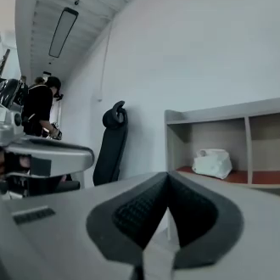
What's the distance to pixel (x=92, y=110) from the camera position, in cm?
149.2 cm

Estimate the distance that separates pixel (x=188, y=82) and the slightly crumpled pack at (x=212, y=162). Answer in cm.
39.0 cm

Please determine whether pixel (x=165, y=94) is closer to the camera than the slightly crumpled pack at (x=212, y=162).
no

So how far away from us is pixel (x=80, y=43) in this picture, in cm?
197.2 cm

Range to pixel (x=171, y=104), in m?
0.637 m

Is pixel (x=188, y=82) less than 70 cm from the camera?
yes

